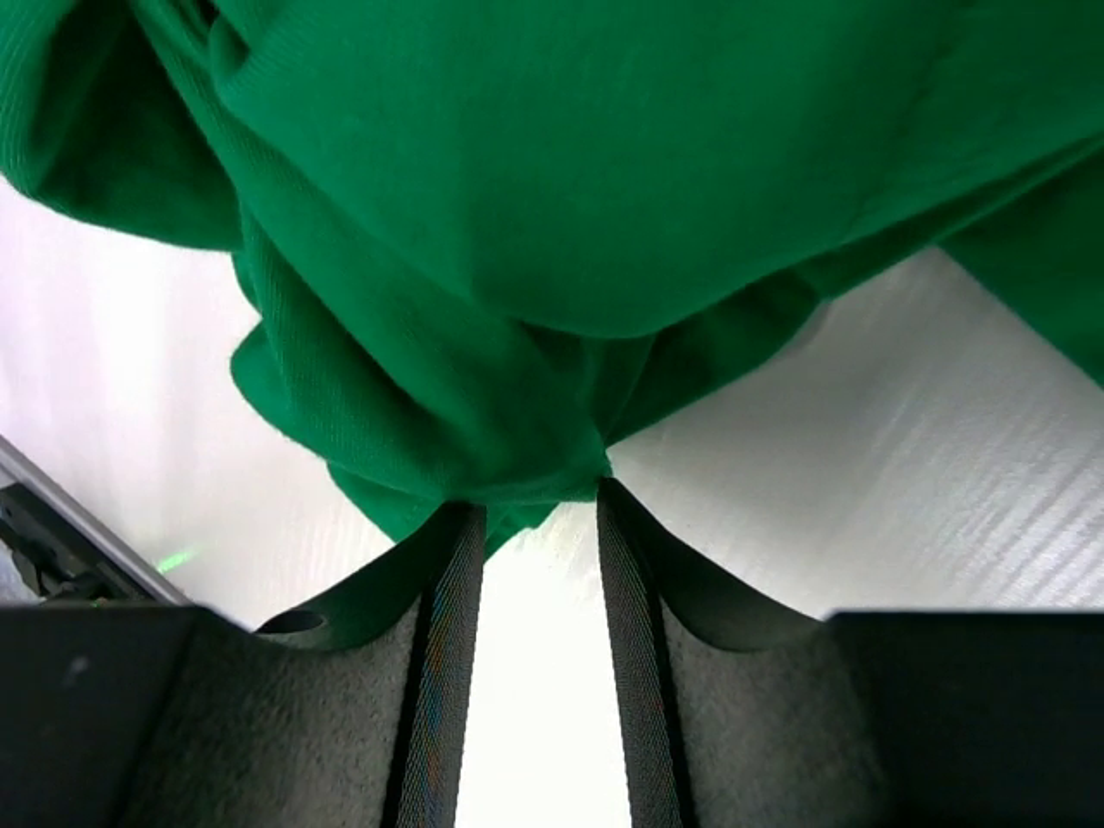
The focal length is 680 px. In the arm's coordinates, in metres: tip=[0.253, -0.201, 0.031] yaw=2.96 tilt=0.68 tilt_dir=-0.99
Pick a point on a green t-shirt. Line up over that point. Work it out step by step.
Green t-shirt: pixel (520, 225)
Going straight down, the gripper lands at: (579, 463)
Offset right in the picture ≈ 0.027 m (measured in the arm's xy plane; from this camera angle, the point appears left of the landing spot)
Offset up in the picture ≈ 0.067 m
Picture right, in the arm's axes = (cos(yaw), sin(yaw)) = (cos(2.96), sin(2.96)) = (-0.984, 0.181)
Picture up, in the arm's axes = (-sin(yaw), cos(yaw)) = (-0.181, -0.984)
Move = offset right × picture right + offset up × picture up = 0.027 × (-0.984, 0.181) + 0.067 × (-0.181, -0.984) = (-0.039, -0.061) m
New position = tip + move = (0.253, -0.201) + (-0.039, -0.061) = (0.214, -0.262) m
Distance to move = √((-0.039)² + (-0.061)²) = 0.072 m
Already lined up (within 0.02 m)? 0.072 ≥ 0.02, so no
